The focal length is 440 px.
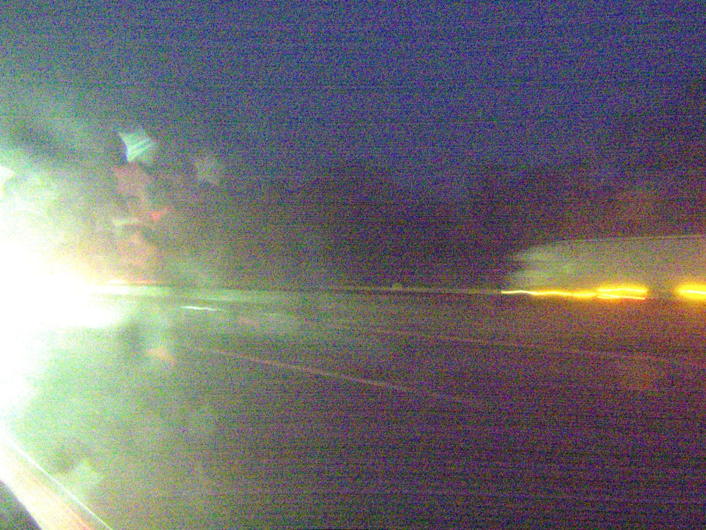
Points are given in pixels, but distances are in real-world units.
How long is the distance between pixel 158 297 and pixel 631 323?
56.6 ft

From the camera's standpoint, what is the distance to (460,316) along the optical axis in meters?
10.2

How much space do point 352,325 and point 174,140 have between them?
10389mm

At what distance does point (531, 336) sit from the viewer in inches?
357

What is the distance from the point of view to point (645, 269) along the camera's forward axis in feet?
82.7

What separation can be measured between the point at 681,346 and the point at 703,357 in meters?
0.33

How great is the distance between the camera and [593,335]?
843 cm

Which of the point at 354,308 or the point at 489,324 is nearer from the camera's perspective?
the point at 489,324

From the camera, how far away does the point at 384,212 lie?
6188 cm

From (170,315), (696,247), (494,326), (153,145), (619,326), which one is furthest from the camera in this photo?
(696,247)

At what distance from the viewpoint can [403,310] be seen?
1121 cm

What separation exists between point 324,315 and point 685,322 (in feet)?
26.7

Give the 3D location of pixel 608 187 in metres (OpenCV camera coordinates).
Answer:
(24.53, -7.18, 43.21)

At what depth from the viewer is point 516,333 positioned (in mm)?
9290

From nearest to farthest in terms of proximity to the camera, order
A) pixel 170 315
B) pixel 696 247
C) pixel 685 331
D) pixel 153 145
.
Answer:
pixel 153 145
pixel 685 331
pixel 170 315
pixel 696 247

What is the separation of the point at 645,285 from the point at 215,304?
76.2 feet

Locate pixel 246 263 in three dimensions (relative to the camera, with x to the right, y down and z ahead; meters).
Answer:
(-15.94, -0.25, 65.09)

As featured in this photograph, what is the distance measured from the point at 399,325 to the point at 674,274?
68.9 ft

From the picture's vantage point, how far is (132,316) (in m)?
14.4

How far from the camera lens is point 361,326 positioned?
452 inches

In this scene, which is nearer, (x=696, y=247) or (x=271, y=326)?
(x=271, y=326)

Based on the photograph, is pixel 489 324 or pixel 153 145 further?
pixel 489 324

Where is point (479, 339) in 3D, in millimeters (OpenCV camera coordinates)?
(2650, 1517, 9337)
